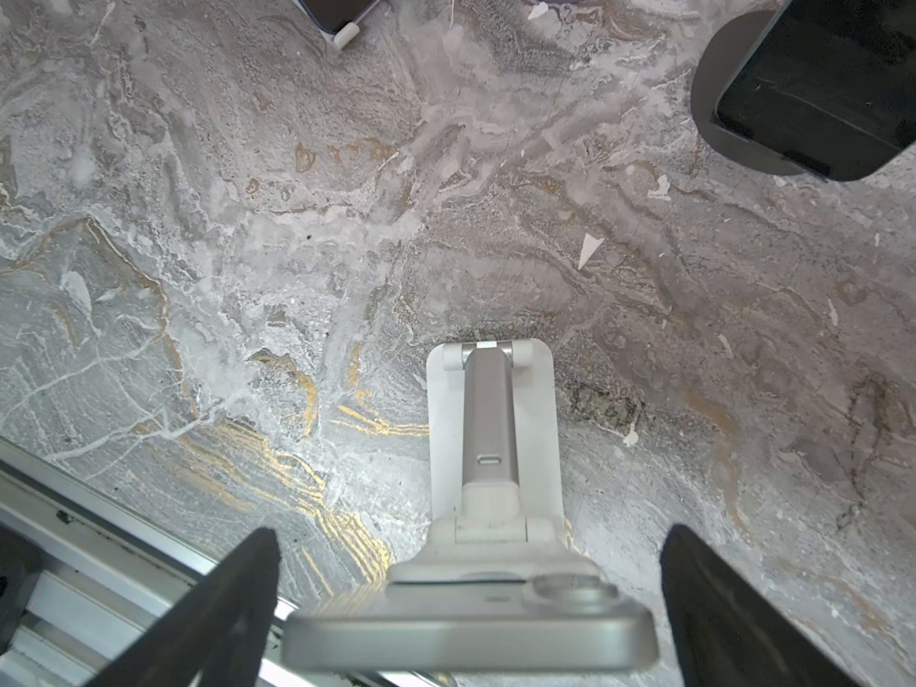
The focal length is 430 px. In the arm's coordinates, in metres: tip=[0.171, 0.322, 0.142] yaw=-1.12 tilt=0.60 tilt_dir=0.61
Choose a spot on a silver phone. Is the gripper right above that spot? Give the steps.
Silver phone: pixel (469, 643)
Spot straight below the gripper: (463, 549)
Offset right in the picture ~ 0.004 m
Offset up in the picture ~ -0.006 m
Picture right, in the arm's axes = (cos(yaw), sin(yaw)) = (cos(-1.12), sin(-1.12)) = (0.436, -0.900)
Picture up, in the arm's axes = (-sin(yaw), cos(yaw)) = (0.900, 0.436)
Move = offset right * picture right + offset up * picture up = 0.004 * (0.436, -0.900) + (-0.006) * (0.900, 0.436) = (-0.004, -0.006) m
Target = tip + move = (0.171, 0.322) + (-0.004, -0.006) = (0.167, 0.316) m
Distance to move = sqrt((-0.004)**2 + (-0.006)**2) = 0.007 m
Lined up (within 0.02 m)? 0.007 < 0.02, so yes
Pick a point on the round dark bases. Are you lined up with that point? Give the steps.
Round dark bases: pixel (707, 76)
Spot straight below the gripper: (463, 549)
Offset right in the picture ~ 0.121 m
Offset up in the picture ~ 0.183 m
Picture right, in the arm's axes = (cos(yaw), sin(yaw)) = (cos(-1.12), sin(-1.12)) = (0.436, -0.900)
Picture up, in the arm's axes = (-sin(yaw), cos(yaw)) = (0.900, 0.436)
Move = offset right * picture right + offset up * picture up = 0.121 * (0.436, -0.900) + 0.183 * (0.900, 0.436) = (0.217, -0.029) m
Target = tip + move = (0.171, 0.322) + (0.217, -0.029) = (0.388, 0.293) m
Distance to move = sqrt(0.217**2 + (-0.029)**2) = 0.219 m
Lined up (within 0.02 m)? 0.219 >= 0.02, so no
